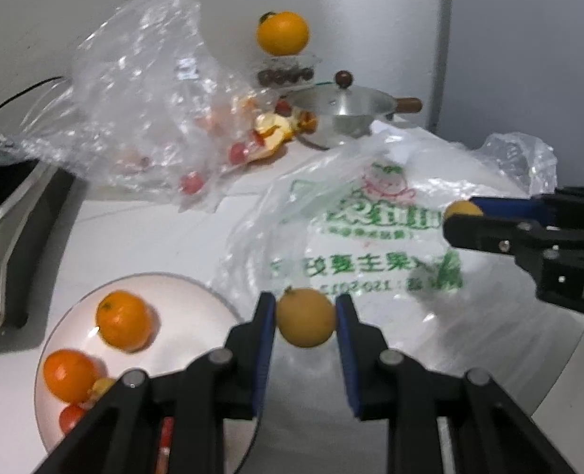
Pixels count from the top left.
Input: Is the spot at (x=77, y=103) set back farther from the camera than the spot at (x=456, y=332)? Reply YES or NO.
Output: YES
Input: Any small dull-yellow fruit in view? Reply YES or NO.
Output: YES
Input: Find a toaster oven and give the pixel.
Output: I don't see any toaster oven in this image.
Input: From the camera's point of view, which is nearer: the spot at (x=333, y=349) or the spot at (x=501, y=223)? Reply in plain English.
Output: Looks like the spot at (x=501, y=223).
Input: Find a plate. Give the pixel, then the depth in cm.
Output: (x=192, y=303), 19.9 centimetres
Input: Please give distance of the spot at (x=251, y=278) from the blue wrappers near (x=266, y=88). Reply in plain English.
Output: I don't see any blue wrappers in this image.
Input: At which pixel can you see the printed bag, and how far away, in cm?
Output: (x=376, y=232), 27.7 centimetres
